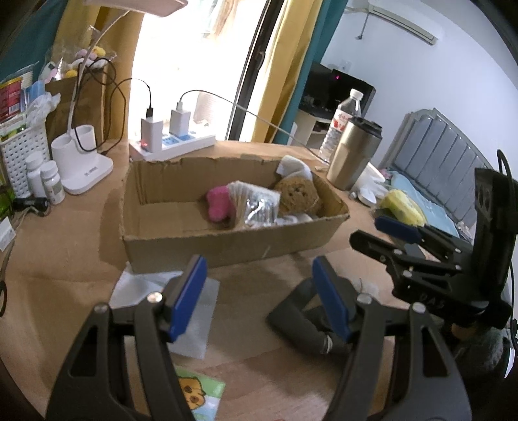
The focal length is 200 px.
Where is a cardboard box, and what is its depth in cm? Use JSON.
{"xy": [233, 239], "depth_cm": 17.2}
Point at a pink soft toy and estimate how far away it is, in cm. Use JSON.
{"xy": [218, 203], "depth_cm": 25.1}
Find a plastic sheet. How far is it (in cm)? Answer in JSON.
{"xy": [200, 324], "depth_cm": 15.8}
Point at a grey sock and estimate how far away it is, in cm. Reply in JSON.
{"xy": [300, 320], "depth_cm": 16.9}
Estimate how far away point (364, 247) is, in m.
0.153
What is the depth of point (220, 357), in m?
0.139
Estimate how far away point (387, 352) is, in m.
0.164
